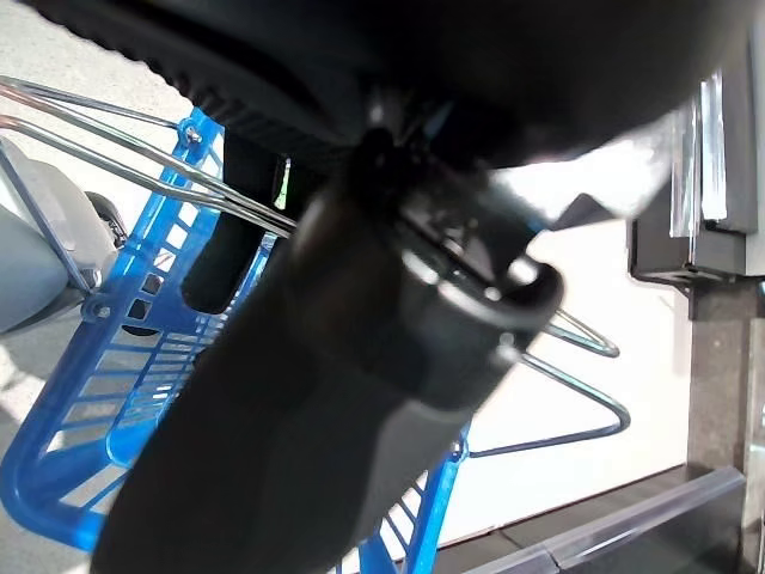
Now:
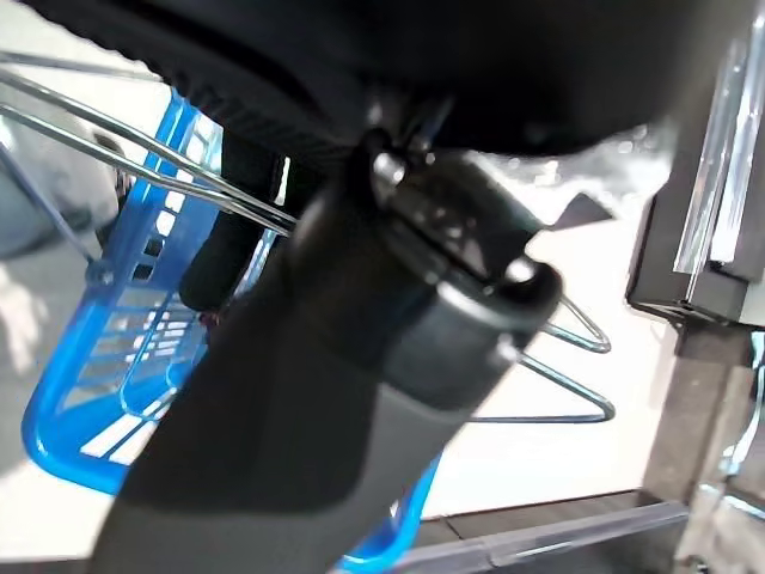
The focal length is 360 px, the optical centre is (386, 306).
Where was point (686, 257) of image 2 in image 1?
[680, 221]
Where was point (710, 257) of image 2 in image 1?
[704, 217]
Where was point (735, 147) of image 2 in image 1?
[704, 110]
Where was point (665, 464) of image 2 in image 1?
[706, 431]
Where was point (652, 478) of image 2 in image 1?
[697, 448]
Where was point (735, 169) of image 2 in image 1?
[708, 130]
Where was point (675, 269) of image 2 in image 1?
[673, 234]
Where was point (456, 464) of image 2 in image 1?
[499, 471]
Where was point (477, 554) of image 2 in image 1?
[542, 559]
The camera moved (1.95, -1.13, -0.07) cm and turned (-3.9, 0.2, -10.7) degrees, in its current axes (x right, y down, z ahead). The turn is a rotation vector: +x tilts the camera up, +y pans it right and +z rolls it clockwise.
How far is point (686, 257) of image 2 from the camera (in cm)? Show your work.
Match in image 1: (680, 221)
Lens distortion: small
Corrected for the turn = (680, 221) rotated by (3.9, -0.2, 10.7) degrees = (695, 252)
Shift in x = 695 − 686 = 9 px, too small to triangulate
Depth by eye ≈ 85.4 cm
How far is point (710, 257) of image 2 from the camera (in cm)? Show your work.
Match in image 1: (704, 217)
Lens distortion: small
Corrected for the turn = (704, 217) rotated by (3.9, -0.2, 10.7) degrees = (719, 253)
Shift in x = 719 − 710 = 9 px, too small to triangulate
Depth by eye ≈ 84.1 cm
